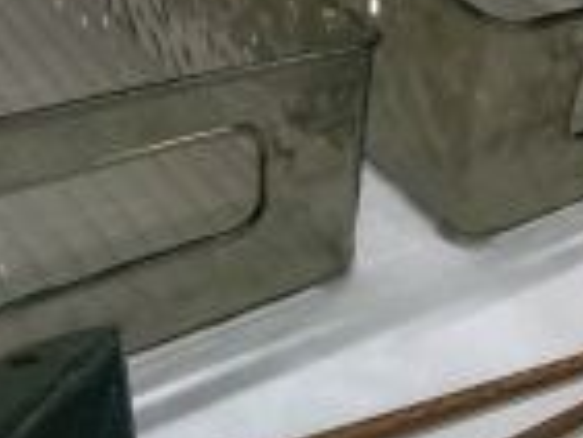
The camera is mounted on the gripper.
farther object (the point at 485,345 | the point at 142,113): the point at 485,345
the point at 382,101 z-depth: 29.5 cm
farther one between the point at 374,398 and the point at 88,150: the point at 374,398
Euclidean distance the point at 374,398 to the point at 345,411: 0.9 cm
